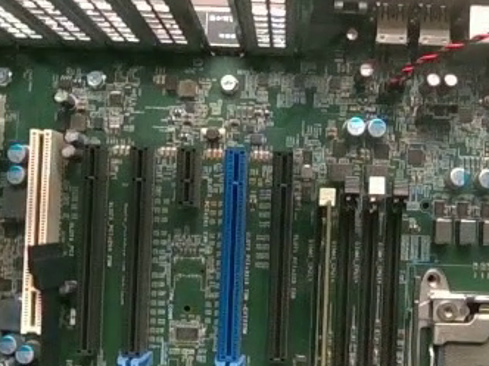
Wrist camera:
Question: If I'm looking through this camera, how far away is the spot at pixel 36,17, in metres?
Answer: 0.229 m

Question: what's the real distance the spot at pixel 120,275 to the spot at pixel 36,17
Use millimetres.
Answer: 111 mm

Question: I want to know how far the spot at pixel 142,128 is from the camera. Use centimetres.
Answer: 26.3 cm

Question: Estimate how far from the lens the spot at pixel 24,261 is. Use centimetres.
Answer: 24.5 cm

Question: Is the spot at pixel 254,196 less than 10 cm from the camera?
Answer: no

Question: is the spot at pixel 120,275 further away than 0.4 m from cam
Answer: no

